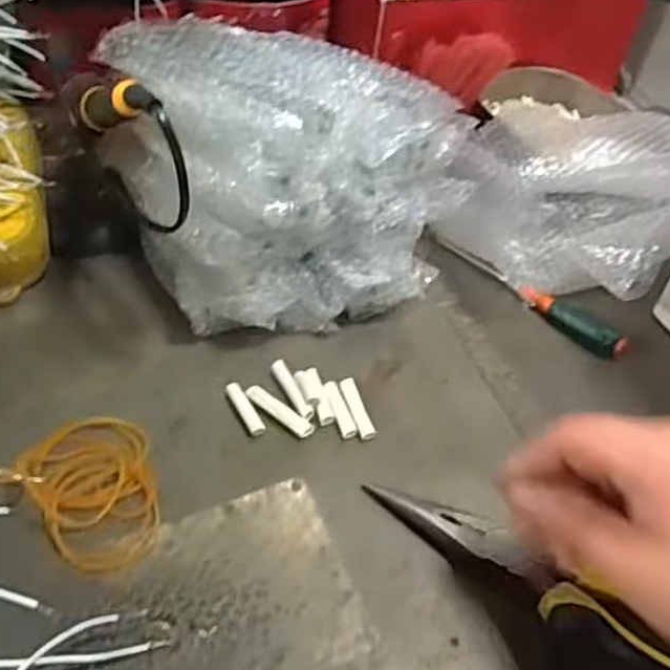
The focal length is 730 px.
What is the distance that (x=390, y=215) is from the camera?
438mm

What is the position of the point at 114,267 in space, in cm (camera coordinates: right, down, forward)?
(-14.2, -4.3, 46.3)

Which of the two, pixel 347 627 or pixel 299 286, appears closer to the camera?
pixel 347 627

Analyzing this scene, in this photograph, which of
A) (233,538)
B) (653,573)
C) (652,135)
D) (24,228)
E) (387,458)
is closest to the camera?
(653,573)

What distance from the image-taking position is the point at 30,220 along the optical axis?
0.433 meters

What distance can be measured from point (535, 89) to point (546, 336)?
0.950 feet

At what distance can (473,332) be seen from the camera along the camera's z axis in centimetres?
46.0

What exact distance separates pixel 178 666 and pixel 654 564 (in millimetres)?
185

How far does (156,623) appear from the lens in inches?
12.02

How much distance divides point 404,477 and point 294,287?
0.419 feet

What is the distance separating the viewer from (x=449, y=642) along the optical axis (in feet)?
1.061

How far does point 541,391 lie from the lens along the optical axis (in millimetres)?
432

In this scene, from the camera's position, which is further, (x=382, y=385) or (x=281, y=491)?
(x=382, y=385)

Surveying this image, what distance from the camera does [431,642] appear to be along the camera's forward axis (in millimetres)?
322

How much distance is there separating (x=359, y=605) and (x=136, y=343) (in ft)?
0.635

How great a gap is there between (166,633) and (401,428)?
0.158 m

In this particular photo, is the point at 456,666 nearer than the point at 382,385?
Yes

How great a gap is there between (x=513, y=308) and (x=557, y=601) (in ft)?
0.658

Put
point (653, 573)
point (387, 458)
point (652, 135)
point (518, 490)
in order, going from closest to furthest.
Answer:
1. point (653, 573)
2. point (518, 490)
3. point (387, 458)
4. point (652, 135)

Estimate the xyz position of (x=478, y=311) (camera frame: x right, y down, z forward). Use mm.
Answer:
(93, -15, 475)

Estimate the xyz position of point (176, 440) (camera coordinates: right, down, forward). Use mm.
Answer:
(-82, 55, 377)

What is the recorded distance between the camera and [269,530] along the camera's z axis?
345 millimetres

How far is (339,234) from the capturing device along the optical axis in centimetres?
45.8
